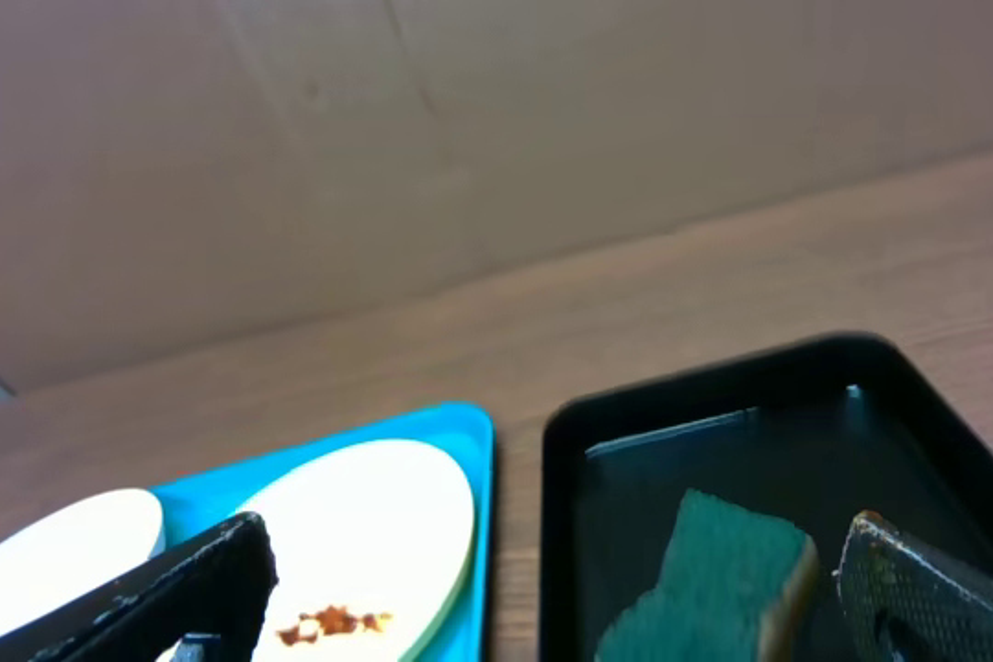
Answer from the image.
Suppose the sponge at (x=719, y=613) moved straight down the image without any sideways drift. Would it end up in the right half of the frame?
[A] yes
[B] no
[A]
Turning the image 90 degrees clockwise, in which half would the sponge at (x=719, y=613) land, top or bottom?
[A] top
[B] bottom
[B]
